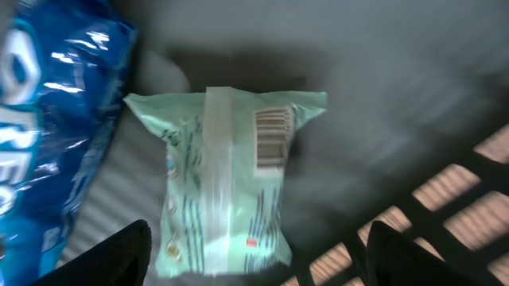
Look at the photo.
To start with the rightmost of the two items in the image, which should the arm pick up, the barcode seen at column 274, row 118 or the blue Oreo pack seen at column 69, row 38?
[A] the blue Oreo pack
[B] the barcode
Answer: [B] the barcode
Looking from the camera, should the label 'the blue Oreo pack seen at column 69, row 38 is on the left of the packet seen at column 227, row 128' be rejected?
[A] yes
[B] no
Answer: [B] no
